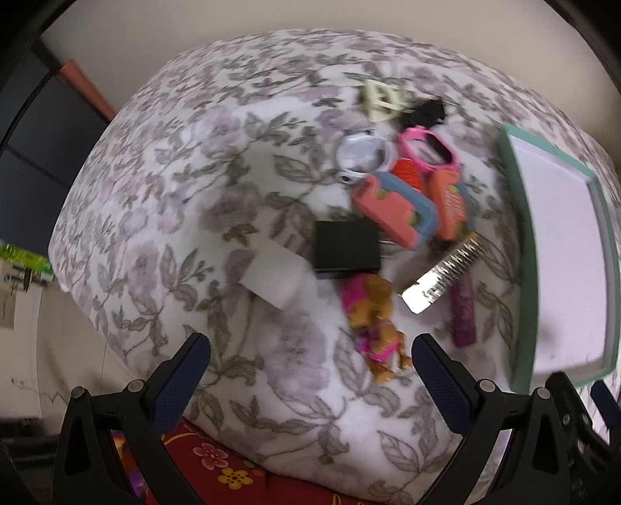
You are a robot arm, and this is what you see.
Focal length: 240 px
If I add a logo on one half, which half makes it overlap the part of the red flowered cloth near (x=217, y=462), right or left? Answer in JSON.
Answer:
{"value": "left"}
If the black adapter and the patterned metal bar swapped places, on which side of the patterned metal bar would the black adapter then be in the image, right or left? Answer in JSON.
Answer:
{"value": "right"}
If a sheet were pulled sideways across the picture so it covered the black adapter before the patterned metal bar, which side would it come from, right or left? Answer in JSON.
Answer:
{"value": "left"}
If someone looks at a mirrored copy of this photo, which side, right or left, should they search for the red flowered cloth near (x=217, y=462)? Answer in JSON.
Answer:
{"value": "right"}
